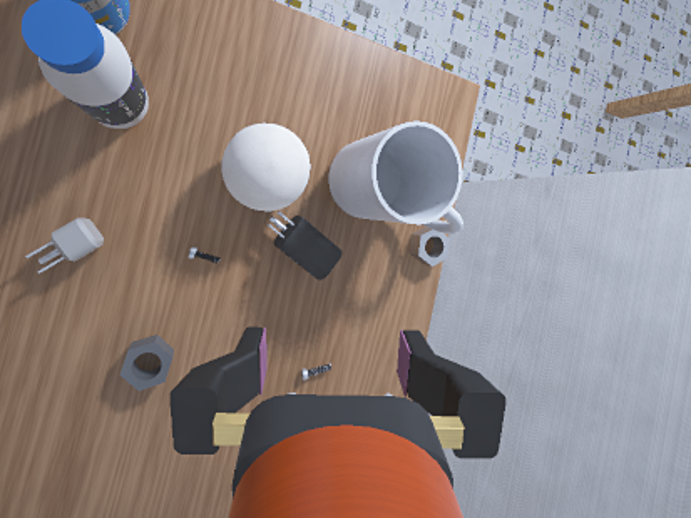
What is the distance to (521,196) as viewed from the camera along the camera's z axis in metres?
0.773

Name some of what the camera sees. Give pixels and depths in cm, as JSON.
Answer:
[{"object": "mug", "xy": [404, 177], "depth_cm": 34.5}, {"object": "plug", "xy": [307, 246], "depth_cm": 29.7}, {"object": "bolt", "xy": [201, 254], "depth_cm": 29.4}, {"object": "nut", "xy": [143, 375], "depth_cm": 29.3}, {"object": "ball", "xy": [265, 167], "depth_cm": 24.5}]

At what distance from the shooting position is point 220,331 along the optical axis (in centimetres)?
31.8

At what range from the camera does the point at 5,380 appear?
10.50 inches

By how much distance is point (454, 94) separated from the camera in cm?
36.5

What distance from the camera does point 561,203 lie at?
692 millimetres

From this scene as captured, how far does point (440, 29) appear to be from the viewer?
4.437 ft

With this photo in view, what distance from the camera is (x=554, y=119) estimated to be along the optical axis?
1615 mm

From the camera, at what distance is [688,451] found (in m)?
0.511
